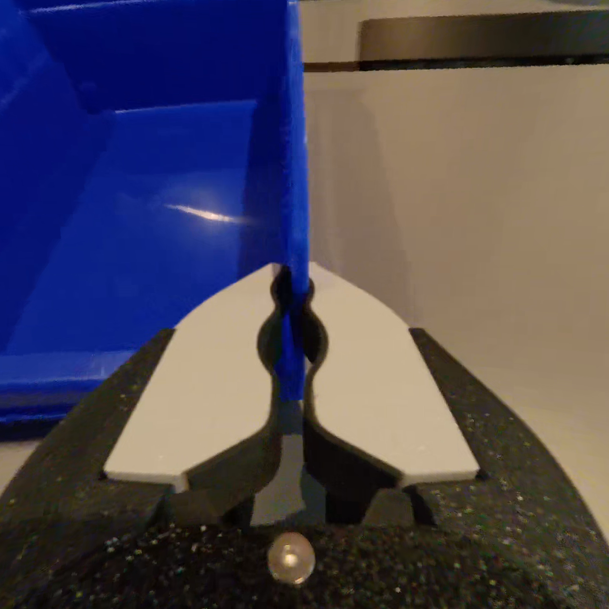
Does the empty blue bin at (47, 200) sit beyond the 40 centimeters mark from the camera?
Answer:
No.
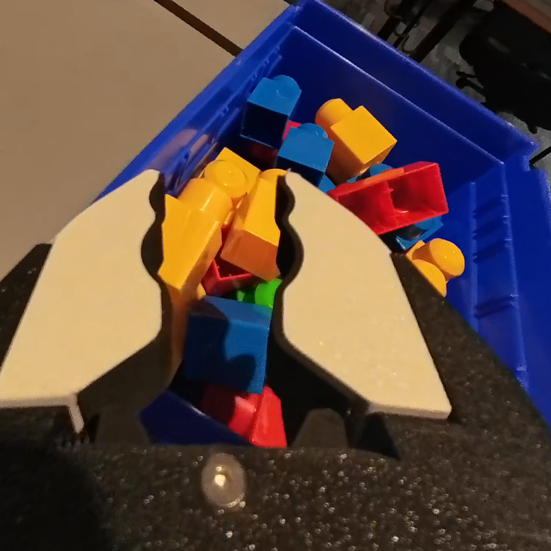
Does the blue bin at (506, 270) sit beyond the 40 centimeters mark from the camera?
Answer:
No.
